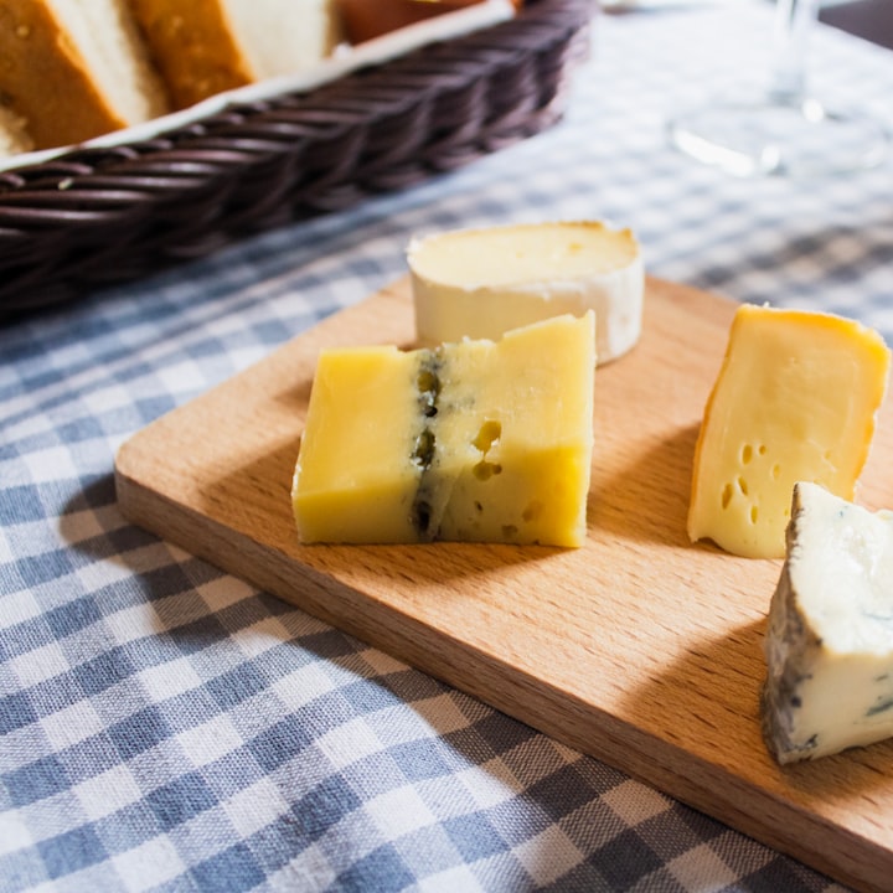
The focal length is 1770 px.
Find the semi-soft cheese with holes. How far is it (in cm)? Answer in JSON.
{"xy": [450, 439], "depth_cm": 42.4}
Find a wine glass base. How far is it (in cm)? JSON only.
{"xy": [780, 139], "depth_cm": 65.2}
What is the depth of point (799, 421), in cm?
43.2
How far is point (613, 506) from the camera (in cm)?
44.4
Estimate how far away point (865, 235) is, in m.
0.601
